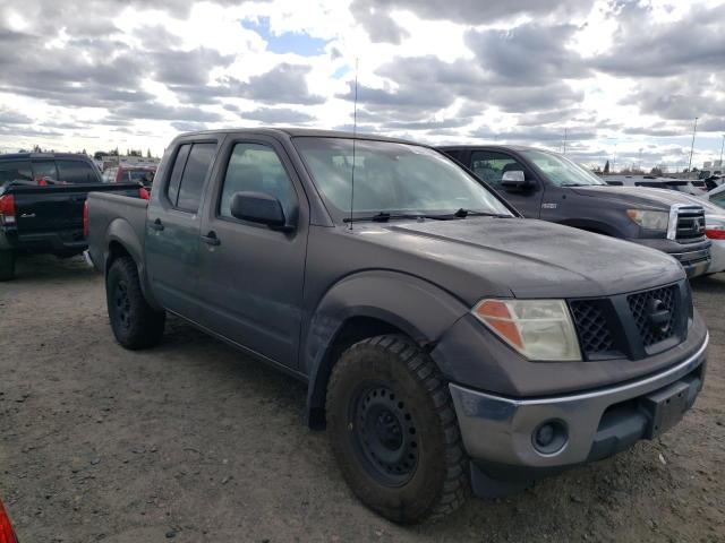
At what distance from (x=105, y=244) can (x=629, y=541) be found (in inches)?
186

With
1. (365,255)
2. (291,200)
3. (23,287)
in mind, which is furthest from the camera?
(23,287)

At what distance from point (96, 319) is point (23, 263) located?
5.10 meters

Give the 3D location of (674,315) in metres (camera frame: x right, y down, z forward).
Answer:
(1.49, 0.21, 2.76)

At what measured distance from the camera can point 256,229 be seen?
347 centimetres

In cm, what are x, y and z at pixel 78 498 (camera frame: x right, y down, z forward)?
(-141, 113, 286)

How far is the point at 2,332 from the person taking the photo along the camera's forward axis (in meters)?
5.81

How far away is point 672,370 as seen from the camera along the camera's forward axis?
98.9 inches

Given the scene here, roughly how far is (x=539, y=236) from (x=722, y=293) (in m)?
5.93

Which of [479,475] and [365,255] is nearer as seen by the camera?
[479,475]

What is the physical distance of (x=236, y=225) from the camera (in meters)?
3.64

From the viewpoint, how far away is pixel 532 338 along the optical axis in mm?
2242

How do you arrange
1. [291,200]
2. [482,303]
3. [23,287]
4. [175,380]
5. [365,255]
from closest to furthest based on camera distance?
[482,303] < [365,255] < [291,200] < [175,380] < [23,287]

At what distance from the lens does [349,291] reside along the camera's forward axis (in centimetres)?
277

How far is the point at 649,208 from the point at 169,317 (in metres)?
5.45

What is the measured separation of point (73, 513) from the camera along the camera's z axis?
8.99ft

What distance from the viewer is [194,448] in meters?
3.38

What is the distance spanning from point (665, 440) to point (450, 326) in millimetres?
2084

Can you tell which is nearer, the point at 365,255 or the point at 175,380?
the point at 365,255

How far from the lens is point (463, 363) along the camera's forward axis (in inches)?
88.5

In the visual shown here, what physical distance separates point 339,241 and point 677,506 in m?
2.13

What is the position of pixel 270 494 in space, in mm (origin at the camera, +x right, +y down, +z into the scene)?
(-468, 1134, 2920)
